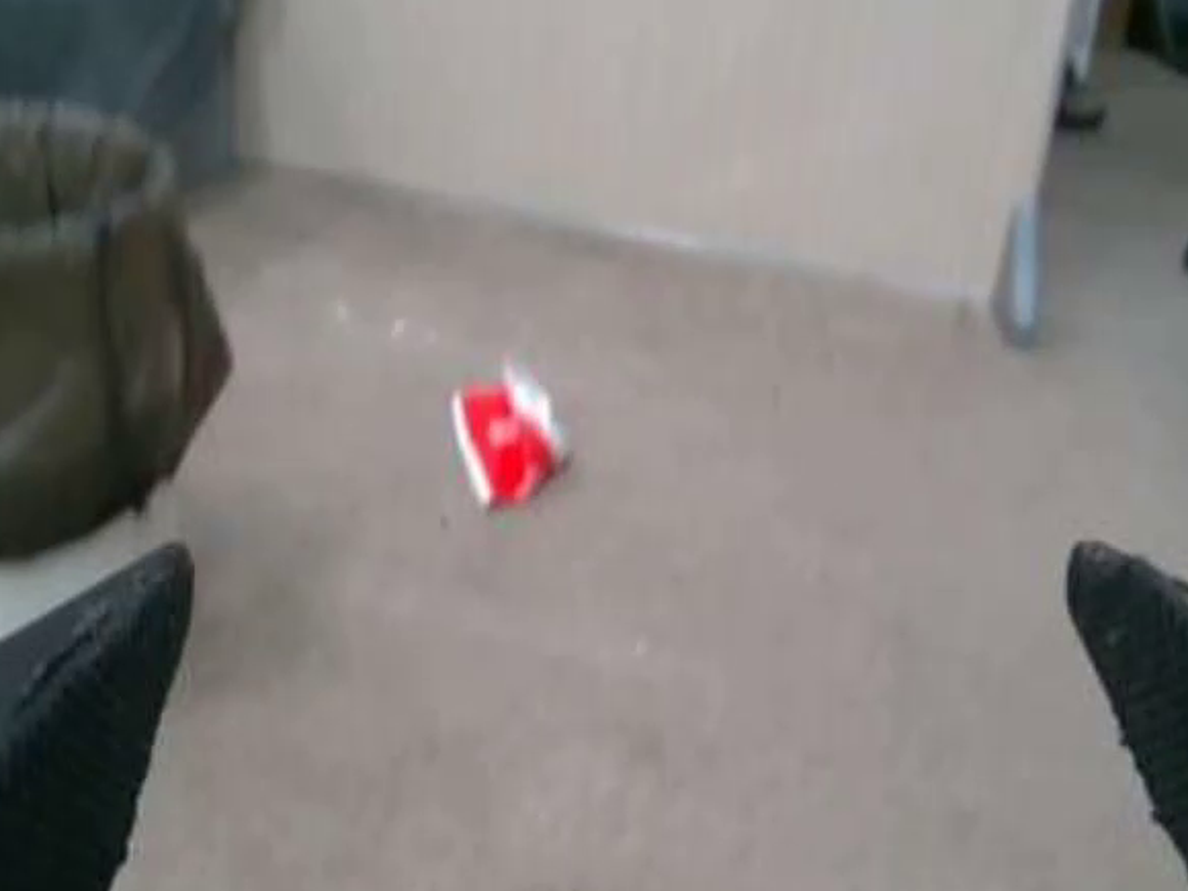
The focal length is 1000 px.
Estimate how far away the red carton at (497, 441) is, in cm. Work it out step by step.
True size ≈ 9.7 cm
Edges: (461, 458), (555, 416)
Size in pixels = √((555 − 461)² + (458 − 416)²) = 103 px
Depth = focal length × true size / size in pixels = 1000 × 9.7 / 103 = 94.2 cm
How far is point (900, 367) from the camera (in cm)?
123.1
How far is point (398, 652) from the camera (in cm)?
74.7
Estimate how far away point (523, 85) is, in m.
1.548
